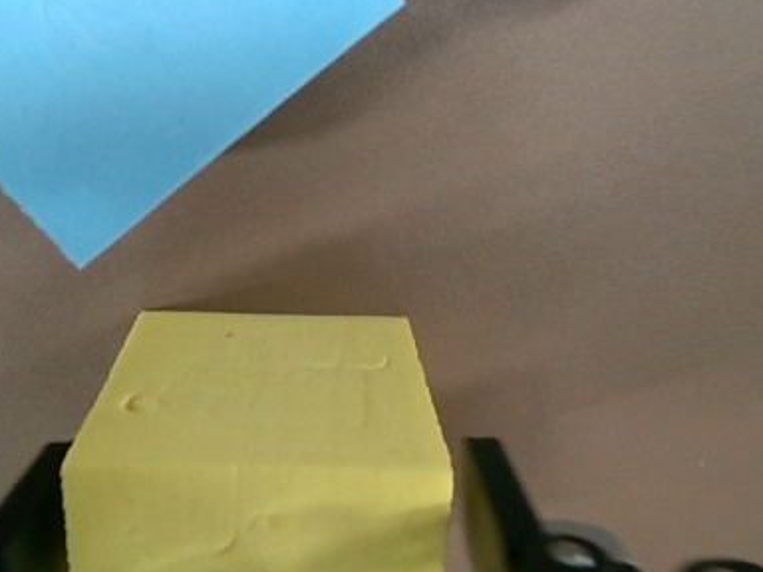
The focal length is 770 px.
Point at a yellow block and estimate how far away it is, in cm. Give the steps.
Location: (261, 477)
Edges: (64, 484), (450, 484)
Apparent size = 450 − 64 = 386 px
Actual size ≈ 5.9 cm
Distance = focal length × actual size / apparent size = 770 × 5.9 / 386 = 11.8 cm
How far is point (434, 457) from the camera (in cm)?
12.2
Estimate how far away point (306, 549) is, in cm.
11.9
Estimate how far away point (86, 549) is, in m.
0.119
